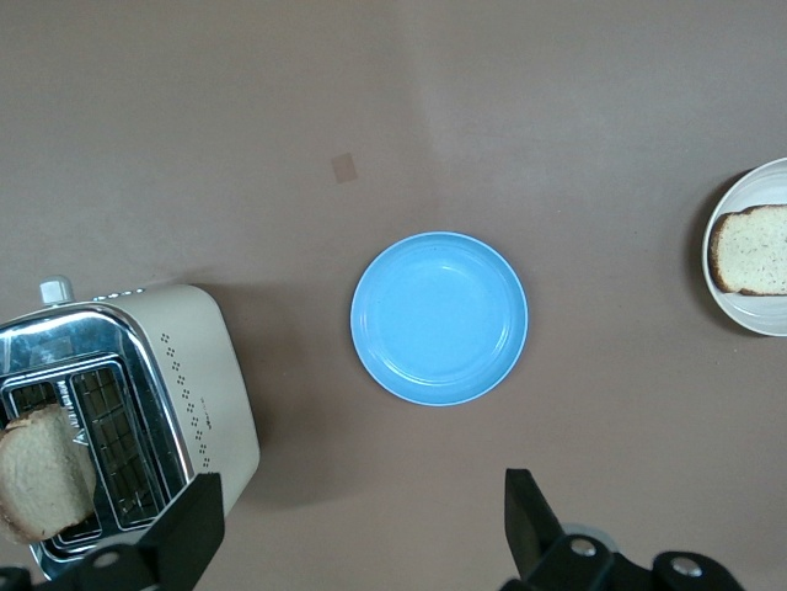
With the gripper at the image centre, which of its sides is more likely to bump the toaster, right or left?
left

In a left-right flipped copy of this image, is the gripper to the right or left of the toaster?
left

